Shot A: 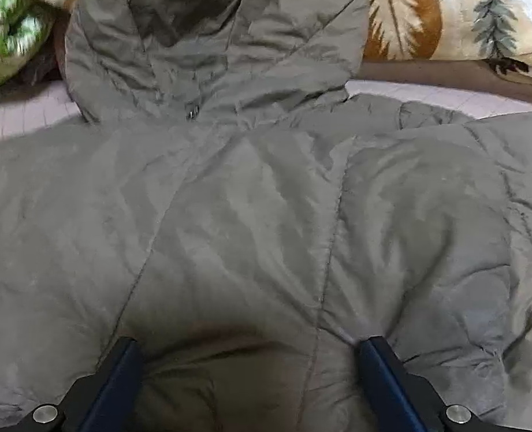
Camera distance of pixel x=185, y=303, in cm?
11.8 cm

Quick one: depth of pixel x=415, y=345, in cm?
10.2 cm

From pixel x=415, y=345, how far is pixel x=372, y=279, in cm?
2.7 cm

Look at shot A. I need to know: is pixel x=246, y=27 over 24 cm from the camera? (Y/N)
Y

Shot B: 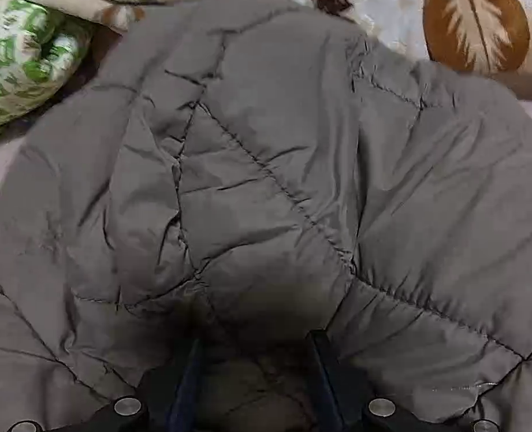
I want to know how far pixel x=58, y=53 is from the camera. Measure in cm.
34.2 cm

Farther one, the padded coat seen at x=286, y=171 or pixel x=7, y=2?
pixel x=7, y=2

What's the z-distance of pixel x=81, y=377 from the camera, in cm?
11.8 cm

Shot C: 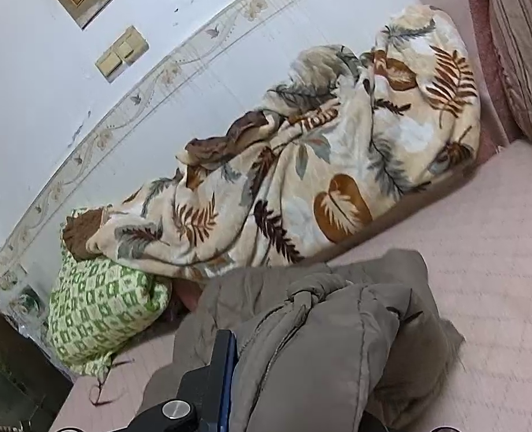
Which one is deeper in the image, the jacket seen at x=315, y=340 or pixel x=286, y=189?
pixel x=286, y=189

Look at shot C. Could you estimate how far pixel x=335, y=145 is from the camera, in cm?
66.6 cm

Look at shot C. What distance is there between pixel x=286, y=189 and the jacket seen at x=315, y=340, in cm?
62.0 cm

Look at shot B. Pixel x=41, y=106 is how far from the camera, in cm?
45.9 cm

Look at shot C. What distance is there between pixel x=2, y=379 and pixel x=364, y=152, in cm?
144.5 cm

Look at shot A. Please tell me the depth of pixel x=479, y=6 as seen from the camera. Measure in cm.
27.3 cm

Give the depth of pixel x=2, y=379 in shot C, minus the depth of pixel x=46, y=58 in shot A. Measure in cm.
53.4 cm

